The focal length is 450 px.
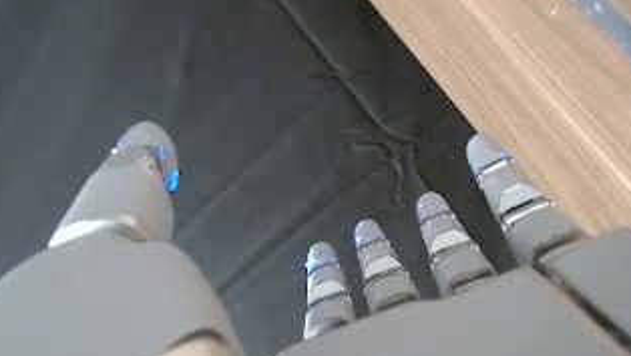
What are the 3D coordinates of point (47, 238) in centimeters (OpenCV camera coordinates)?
(-34.3, 7.2, 58.4)

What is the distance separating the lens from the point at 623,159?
11.44 inches

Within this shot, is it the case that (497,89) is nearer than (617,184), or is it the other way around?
(617,184)

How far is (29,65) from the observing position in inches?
26.10

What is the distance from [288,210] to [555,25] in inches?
12.98

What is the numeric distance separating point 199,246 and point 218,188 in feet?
0.220

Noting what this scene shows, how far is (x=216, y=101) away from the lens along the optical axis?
57.1 cm

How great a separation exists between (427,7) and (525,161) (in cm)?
16.5

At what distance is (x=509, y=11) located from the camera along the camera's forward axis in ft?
1.002

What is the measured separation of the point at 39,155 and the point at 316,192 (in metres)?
0.387

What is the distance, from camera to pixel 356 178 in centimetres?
52.5

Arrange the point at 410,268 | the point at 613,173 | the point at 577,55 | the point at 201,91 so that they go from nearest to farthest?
the point at 577,55 < the point at 613,173 < the point at 410,268 < the point at 201,91

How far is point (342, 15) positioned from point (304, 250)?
281 millimetres

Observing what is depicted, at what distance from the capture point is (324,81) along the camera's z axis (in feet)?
1.835

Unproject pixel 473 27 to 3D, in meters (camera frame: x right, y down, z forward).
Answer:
(0.129, -0.112, 0.363)

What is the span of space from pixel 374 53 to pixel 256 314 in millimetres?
324

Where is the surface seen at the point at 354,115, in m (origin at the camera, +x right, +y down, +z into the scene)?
(0.049, -0.069, 0.546)

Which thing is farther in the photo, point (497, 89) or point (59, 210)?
point (59, 210)

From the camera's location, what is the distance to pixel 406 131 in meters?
0.537

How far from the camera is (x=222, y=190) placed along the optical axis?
54.2 cm

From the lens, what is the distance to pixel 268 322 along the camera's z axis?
1.613ft

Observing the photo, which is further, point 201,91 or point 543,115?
point 201,91

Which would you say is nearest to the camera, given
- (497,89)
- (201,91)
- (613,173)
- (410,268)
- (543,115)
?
(613,173)
